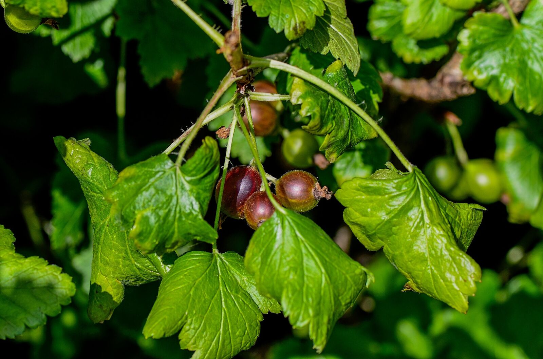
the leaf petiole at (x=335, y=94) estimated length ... 6 centimeters
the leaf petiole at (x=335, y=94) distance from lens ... 20 centimeters
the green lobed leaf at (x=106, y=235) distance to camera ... 21 centimeters
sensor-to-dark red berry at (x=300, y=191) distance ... 21 centimeters
